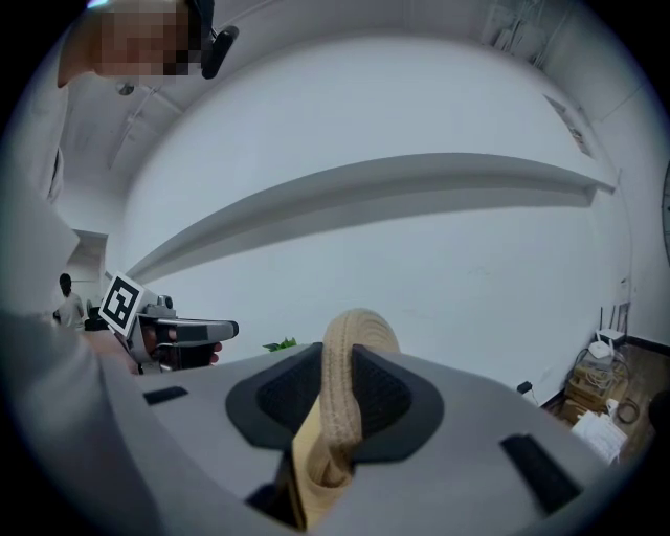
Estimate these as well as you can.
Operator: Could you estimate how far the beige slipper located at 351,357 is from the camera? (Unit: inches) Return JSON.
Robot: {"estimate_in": 4.3}
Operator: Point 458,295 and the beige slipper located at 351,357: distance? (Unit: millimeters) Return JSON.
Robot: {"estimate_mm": 640}
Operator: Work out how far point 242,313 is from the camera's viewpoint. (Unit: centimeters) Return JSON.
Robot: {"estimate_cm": 71.5}
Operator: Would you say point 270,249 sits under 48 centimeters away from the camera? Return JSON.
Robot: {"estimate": false}
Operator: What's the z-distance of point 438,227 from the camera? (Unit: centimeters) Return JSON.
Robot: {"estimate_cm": 56.2}
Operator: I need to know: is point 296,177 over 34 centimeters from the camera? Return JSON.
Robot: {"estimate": true}
